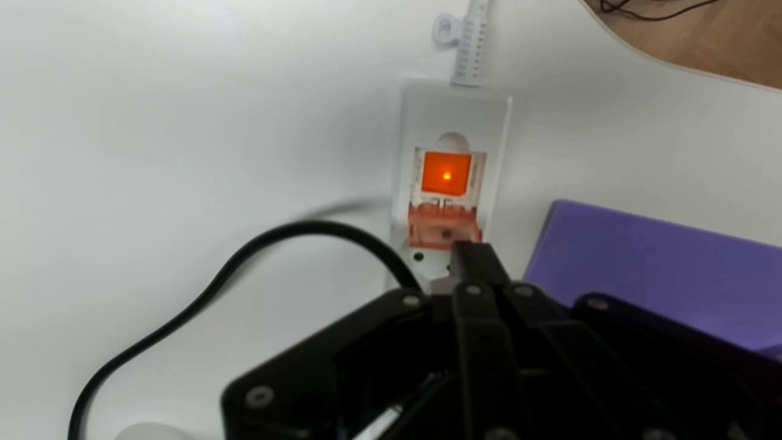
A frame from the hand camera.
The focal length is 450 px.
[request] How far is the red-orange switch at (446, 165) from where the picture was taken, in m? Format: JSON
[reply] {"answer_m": 0.206}
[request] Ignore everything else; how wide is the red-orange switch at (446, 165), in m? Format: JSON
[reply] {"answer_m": 0.021}
